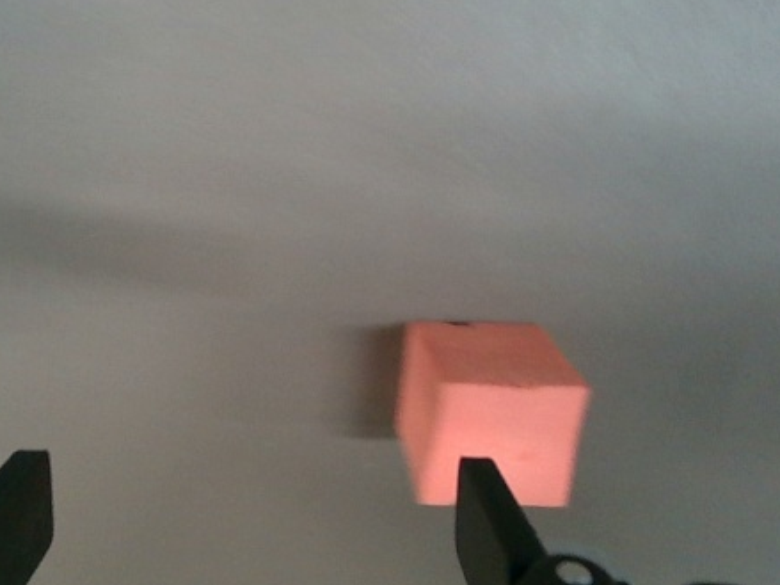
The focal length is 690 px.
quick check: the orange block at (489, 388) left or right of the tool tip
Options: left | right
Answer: right
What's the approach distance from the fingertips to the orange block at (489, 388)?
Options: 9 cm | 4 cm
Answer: 9 cm
